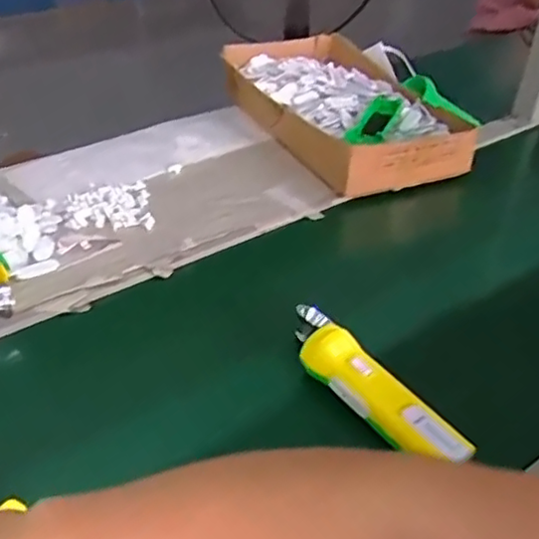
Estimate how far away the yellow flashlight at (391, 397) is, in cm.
58.2
